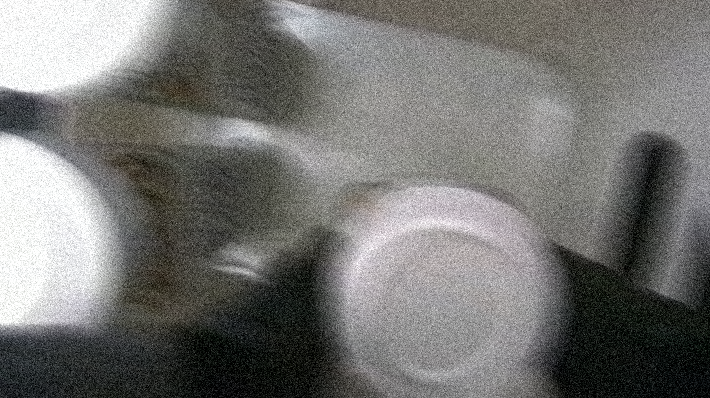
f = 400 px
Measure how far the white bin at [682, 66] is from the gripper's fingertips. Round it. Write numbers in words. nine centimetres
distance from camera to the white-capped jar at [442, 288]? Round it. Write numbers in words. seven centimetres
